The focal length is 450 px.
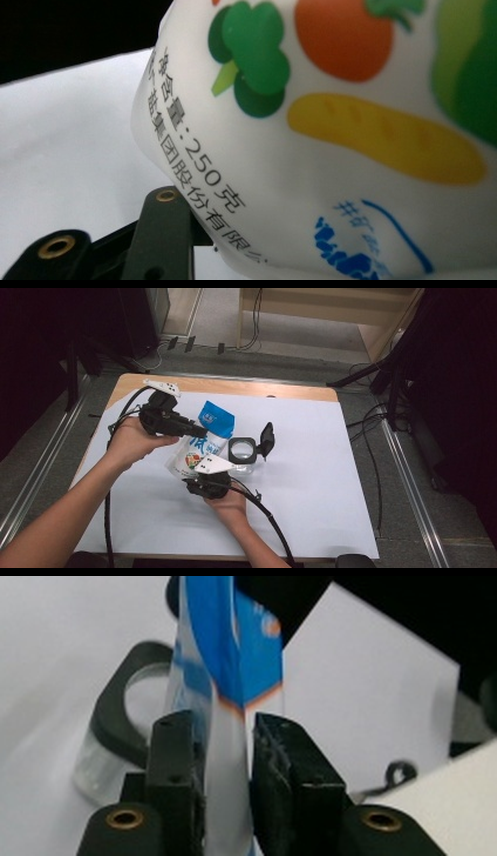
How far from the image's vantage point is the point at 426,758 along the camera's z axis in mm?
438

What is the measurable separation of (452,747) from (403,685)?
0.078m

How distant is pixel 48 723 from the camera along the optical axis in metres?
0.280

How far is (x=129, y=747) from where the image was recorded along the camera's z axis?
8.16 inches

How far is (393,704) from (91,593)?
299 millimetres

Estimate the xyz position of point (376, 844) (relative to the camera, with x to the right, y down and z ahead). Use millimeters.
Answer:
(19, 20, 70)

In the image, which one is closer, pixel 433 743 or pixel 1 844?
pixel 1 844

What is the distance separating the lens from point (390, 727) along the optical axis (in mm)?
440

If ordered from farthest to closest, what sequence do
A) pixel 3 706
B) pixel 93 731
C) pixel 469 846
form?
pixel 3 706, pixel 93 731, pixel 469 846

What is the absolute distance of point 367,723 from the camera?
16.91 inches

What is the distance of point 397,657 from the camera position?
0.511m

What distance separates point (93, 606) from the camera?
1.167ft

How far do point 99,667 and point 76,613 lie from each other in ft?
0.176

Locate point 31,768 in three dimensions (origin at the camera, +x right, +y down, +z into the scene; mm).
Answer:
(-133, 32, 258)

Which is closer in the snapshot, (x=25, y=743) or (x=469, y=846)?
(x=469, y=846)

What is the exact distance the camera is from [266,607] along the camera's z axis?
9.54 inches

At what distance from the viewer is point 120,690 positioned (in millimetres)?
222

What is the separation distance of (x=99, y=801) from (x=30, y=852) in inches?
1.93

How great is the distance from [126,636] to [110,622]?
1.8cm

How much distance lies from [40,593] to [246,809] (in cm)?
31.3

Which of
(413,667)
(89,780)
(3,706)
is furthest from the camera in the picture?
(413,667)

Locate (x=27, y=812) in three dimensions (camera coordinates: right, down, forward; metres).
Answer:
(-0.129, 0.056, 0.243)

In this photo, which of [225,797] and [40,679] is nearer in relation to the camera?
[225,797]
